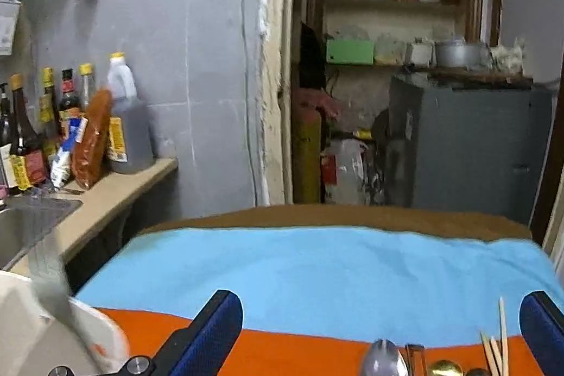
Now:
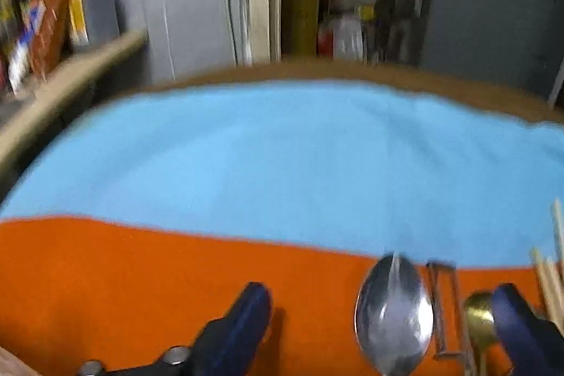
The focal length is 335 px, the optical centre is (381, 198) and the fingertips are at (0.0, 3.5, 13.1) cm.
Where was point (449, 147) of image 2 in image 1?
[425, 268]
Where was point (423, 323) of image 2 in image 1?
out of view
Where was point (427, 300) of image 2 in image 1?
[405, 366]
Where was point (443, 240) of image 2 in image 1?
[417, 331]
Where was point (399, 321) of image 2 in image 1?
out of view
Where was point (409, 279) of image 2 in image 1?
[391, 353]
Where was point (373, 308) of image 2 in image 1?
[369, 369]
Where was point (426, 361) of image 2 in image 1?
out of view
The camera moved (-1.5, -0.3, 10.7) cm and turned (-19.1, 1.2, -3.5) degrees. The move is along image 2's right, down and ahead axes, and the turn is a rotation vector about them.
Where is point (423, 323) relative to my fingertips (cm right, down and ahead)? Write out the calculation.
In image 1: out of view, so can't triangulate
Estimated depth: about 13.7 cm
Right of the camera: about 1.8 cm
Down from the camera: about 5.4 cm
Offset = (right, down, depth) - fingertips = (1.8, 5.4, 13.7) - (0.0, 3.5, 13.1) = (1.8, 1.9, 0.6) cm
Between the fingers? no
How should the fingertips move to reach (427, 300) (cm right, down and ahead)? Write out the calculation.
In image 1: (405, 366)
Lens distortion: too large to triangulate
Estimated depth: about 14.3 cm
Right of the camera: about 2.0 cm
Down from the camera: about 4.5 cm
Offset = (right, down, depth) - fingertips = (2.0, 4.5, 14.3) - (0.0, 3.5, 13.1) = (2.0, 1.0, 1.2) cm
Between the fingers? maybe
